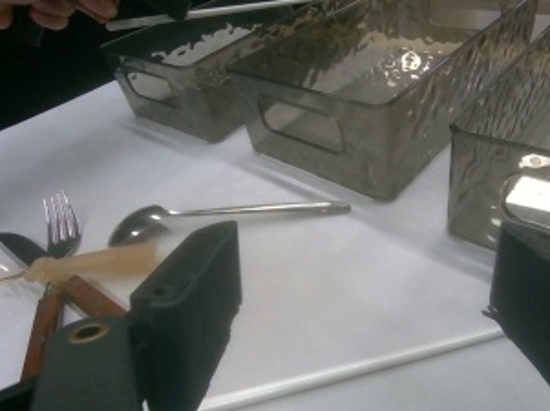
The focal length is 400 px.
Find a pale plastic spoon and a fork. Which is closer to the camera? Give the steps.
Pale plastic spoon: pixel (132, 260), depth ≈ 25.7 cm
Fork: pixel (63, 223), depth ≈ 31.3 cm
Depths: 25.7 < 31.3
Closer: pale plastic spoon
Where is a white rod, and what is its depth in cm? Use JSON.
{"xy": [218, 404], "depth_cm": 19.4}
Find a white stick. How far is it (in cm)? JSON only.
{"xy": [152, 21], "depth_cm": 38.9}
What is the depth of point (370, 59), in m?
0.447
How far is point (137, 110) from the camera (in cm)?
43.7
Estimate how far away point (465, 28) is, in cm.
43.0
